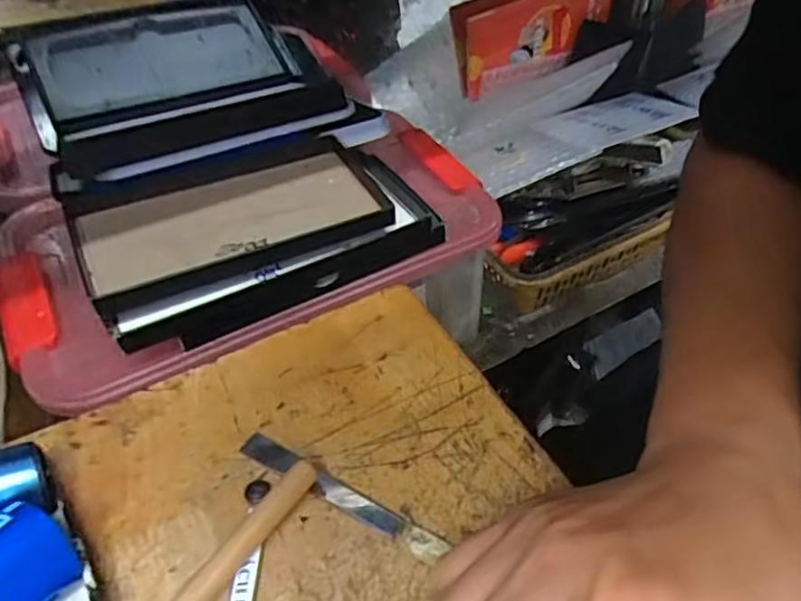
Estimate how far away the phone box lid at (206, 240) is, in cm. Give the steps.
Opposite edges: (76, 260), (360, 165)
Actual span: about 18.4 cm
Span in the image = sqrt((360 - 76)^2 + (260 - 165)^2) = 299 px
Focal length: about 630 px
Distance from the camera = focal length * actual span / span in the image = 630 * 18.4 / 299 = 38.8 cm
